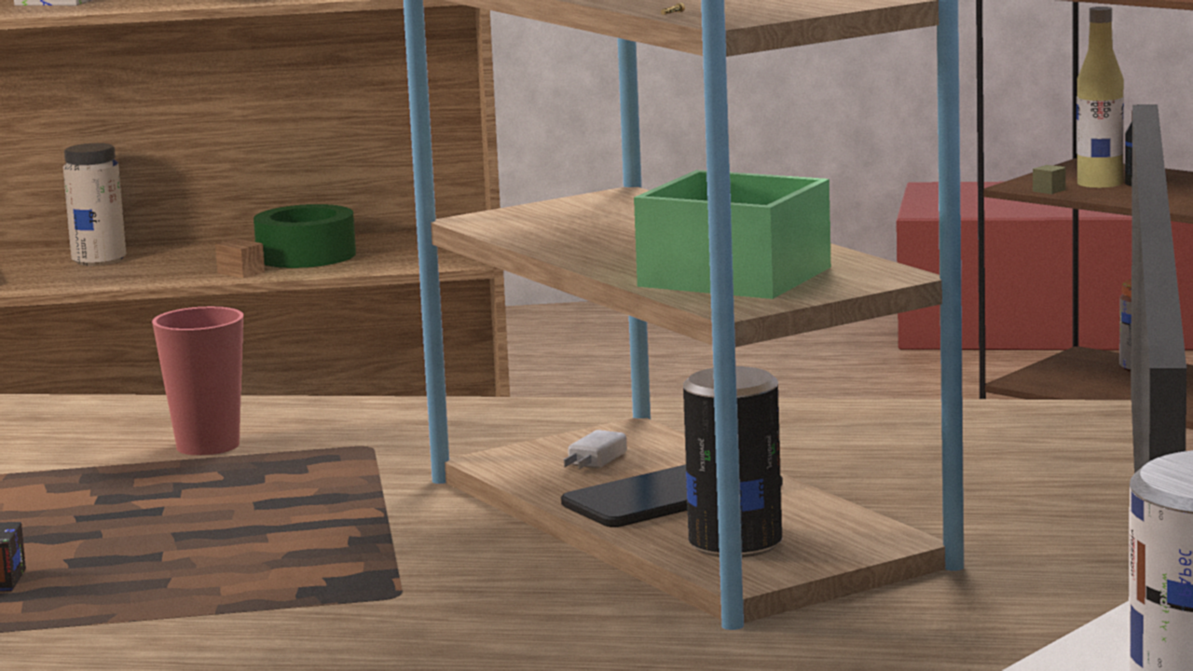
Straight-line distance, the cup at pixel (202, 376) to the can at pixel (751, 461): 0.55 meters.
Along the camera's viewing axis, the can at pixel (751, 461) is 2.01 meters out.
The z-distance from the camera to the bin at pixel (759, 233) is 1.95 meters.
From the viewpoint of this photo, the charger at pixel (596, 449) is 2.23 meters away.
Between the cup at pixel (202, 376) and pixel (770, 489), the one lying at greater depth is the cup at pixel (202, 376).
